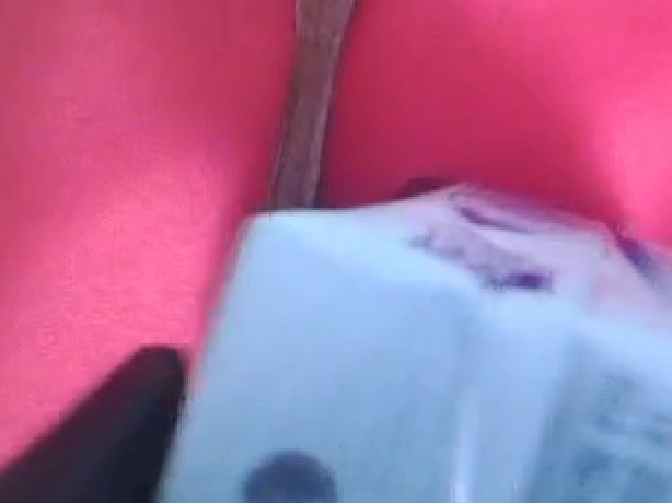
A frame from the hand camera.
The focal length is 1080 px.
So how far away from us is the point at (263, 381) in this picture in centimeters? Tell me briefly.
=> 9.1 cm or so.
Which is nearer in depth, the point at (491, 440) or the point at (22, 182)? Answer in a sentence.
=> The point at (491, 440) is the nearer one.
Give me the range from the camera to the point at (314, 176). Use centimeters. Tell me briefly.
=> Around 18.7 cm.
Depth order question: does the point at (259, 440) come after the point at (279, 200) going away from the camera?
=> No.
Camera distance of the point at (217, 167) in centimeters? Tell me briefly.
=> 19.1 cm.
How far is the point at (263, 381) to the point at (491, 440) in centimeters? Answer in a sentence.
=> My estimate is 1.9 cm.
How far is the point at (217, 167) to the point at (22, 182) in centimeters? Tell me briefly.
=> Roughly 3.4 cm in a straight line.
